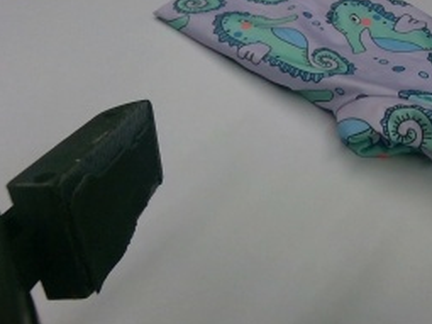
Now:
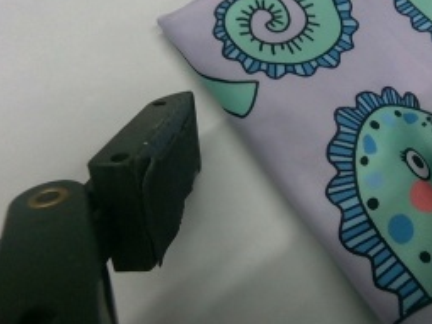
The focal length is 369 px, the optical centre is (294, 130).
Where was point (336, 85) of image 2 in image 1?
[217, 14]
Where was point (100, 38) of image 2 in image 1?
[130, 21]
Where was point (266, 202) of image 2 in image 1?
[197, 51]
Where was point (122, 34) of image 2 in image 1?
[138, 20]
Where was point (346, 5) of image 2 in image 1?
out of view
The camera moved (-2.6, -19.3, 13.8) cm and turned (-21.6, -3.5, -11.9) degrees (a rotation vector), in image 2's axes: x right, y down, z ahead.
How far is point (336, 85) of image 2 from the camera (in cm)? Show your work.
Match in image 1: (217, 14)
Lens distortion: small
Corrected for the turn = (217, 14) rotated by (21.6, 3.5, 11.9) degrees = (273, -182)
Parallax in y = -182 − 85 = -267 px
Pixels from centre = -182 − 130 = -312 px
Depth = (focal length × move down − pixels from centre × move ahead) ÷ parallax = (369 × (-19.3) − (-312) × 13.8) ÷ (-267) = (-7121.7 − (-4305.6)) ÷ (-267) = -2816.1 ÷ (-267) = 10.5 cm
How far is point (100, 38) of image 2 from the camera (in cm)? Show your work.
Match in image 1: (130, 21)
Lens distortion: small
Corrected for the turn = (130, 21) rotated by (21.6, 3.5, 11.9) degrees = (169, -192)
Parallax in y = -192 − 38 = -230 px
Pixels from centre = -192 − 130 = -322 px
Depth = (focal length × move down − pixels from centre × move ahead) ÷ parallax = (369 × (-19.3) − (-322) × 13.8) ÷ (-230) = (-7121.7 − (-4443.6)) ÷ (-230) = -2678.1 ÷ (-230) = 11.6 cm
